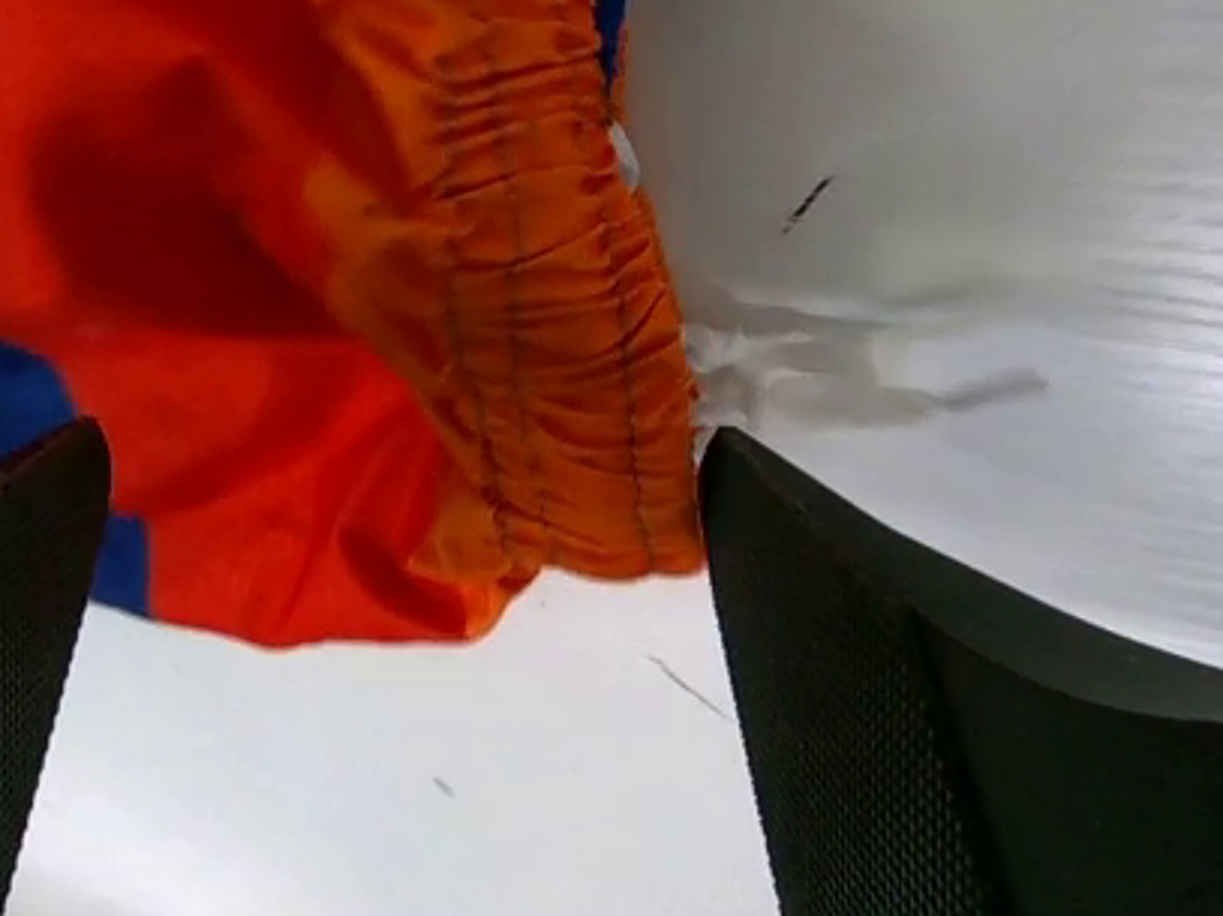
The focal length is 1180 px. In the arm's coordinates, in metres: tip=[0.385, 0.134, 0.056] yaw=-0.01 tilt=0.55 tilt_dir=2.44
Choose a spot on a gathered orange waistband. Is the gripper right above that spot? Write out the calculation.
Gathered orange waistband: at (542, 124)
Where the gripper would land: (413, 434)
Gap right in the picture ≈ 0.013 m
Gap up in the picture ≈ 0.042 m
Picture right, in the arm's axes = (cos(yaw), sin(yaw)) = (cos(-0.01), sin(-0.01)) = (1.000, -0.010)
Picture up, in the arm's axes = (-sin(yaw), cos(yaw)) = (0.010, 1.000)
Move = gap right × picture right + gap up × picture up = 0.013 × (1.000, -0.010) + 0.042 × (0.010, 1.000) = (0.013, 0.042) m
Goal = tip + move = (0.385, 0.134) + (0.013, 0.042) = (0.398, 0.176) m
Distance to move = √(0.013² + 0.042²) = 0.044 m
Lined up (within 0.02 m)? 0.044 ≥ 0.02, so no
